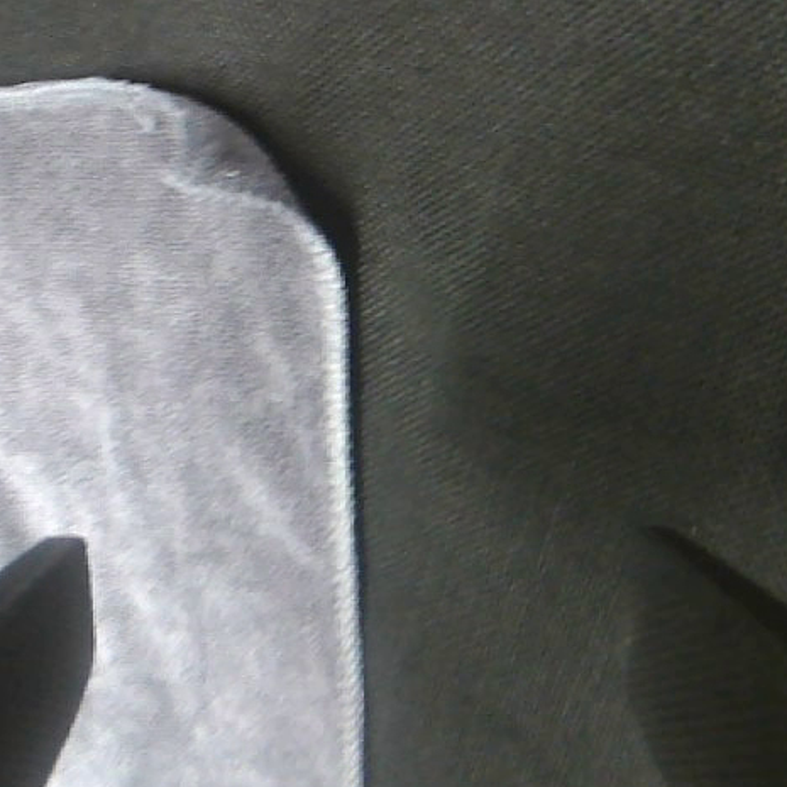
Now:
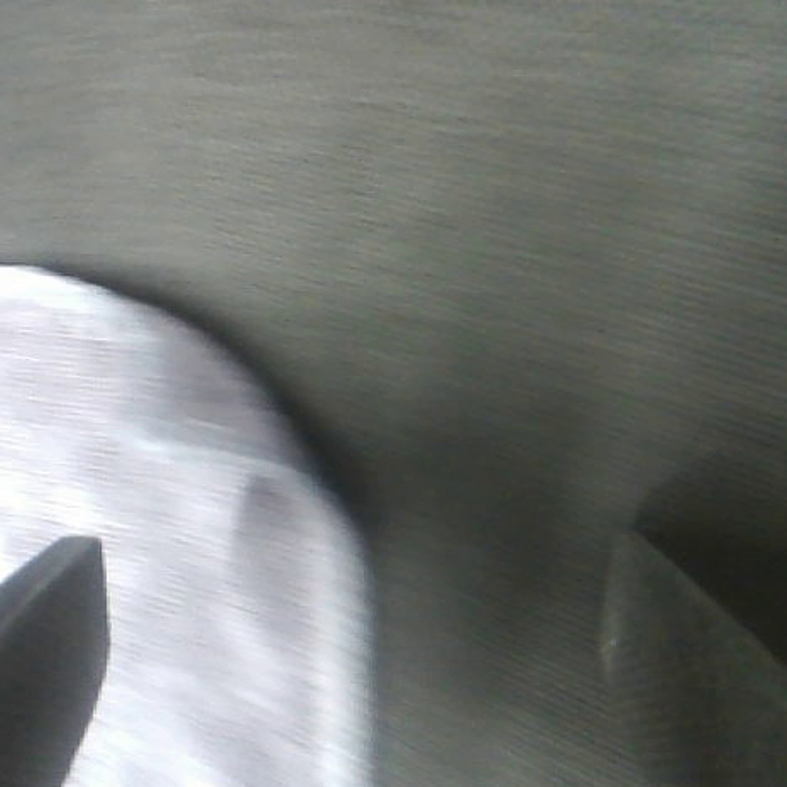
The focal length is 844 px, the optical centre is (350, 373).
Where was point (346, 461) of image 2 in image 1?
[341, 209]
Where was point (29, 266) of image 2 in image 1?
[95, 76]
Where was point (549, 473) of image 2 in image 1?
[490, 199]
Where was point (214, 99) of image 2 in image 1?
out of view
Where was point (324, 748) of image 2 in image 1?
[330, 433]
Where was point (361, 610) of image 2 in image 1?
[355, 324]
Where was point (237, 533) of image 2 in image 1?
[261, 276]
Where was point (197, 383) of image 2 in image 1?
[226, 159]
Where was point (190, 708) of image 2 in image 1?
[231, 416]
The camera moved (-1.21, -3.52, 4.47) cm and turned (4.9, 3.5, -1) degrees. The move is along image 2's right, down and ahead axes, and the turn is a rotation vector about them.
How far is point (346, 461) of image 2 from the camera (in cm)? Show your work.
In image 1: (341, 209)
Lens distortion: small
Without the rotation = (341, 209) rotated by (-4.9, -3.5, 1) degrees = (292, 282)
Shift in y = 282 - 461 = -179 px
Pixels from centre = 282 - 373 = -91 px
Depth = (focal length × move down - pixels from centre × move ahead) / shift = (844 × (-3.52) - (-91) × 4.47) / (-179) = (-2970.88 - (-406.77)) / (-179) = -2564.11 / (-179) = 14.3 cm
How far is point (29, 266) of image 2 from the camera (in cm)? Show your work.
In image 1: (95, 76)
Lens distortion: small
Without the rotation = (95, 76) rotated by (-4.9, -3.5, 1) degrees = (50, 145)
Shift in y = 145 - 266 = -121 px
Pixels from centre = 145 - 373 = -228 px
Depth = (focal length × move down - pixels from centre × move ahead) / shift = (844 × (-3.52) - (-228) × 4.47) / (-121) = (-2970.88 - (-1019.16)) / (-121) = -1951.72 / (-121) = 16.1 cm
